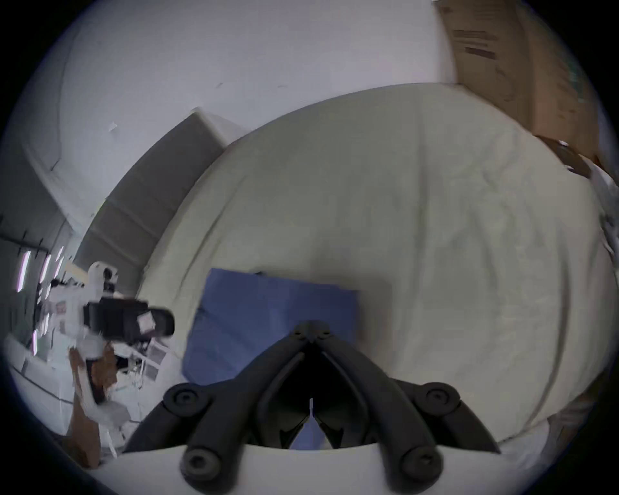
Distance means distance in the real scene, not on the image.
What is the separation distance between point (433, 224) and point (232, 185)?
57.3 centimetres

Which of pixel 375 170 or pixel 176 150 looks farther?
pixel 176 150

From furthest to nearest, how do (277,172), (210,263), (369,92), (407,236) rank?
1. (369,92)
2. (277,172)
3. (210,263)
4. (407,236)

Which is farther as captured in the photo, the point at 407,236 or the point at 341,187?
the point at 341,187

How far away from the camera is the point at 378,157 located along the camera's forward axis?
12.84 inches

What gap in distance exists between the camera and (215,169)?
0.814 meters

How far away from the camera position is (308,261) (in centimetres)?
26.1

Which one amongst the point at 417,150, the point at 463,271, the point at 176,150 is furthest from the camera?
the point at 176,150

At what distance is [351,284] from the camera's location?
0.216 meters

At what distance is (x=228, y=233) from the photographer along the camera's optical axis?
0.396m

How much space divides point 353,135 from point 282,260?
37.6cm

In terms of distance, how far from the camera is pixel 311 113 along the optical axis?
69.3 cm

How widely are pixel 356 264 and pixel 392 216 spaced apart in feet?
0.292

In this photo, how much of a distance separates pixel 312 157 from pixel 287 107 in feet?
2.380

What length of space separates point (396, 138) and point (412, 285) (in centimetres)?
34.2

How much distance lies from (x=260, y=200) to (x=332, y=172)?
0.585 ft

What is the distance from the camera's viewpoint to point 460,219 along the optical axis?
191mm

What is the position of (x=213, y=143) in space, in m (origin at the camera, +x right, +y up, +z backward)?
(-0.634, 0.688, -0.980)

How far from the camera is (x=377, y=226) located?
24.4 cm

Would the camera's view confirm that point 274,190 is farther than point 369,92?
No

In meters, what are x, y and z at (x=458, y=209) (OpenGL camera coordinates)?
(0.211, 0.055, -0.200)

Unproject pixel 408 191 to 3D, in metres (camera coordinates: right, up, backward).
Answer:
(0.155, 0.087, -0.252)

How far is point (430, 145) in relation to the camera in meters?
0.287
